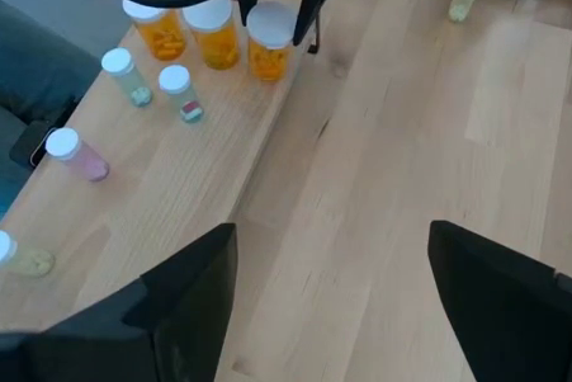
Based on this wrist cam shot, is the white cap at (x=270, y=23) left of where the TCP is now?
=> Yes
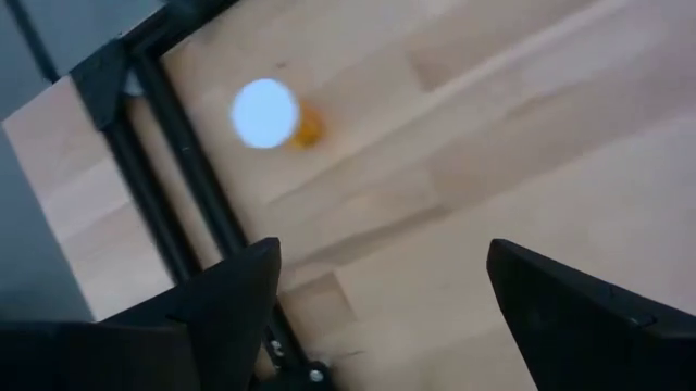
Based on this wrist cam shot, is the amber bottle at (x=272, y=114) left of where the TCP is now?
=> Yes
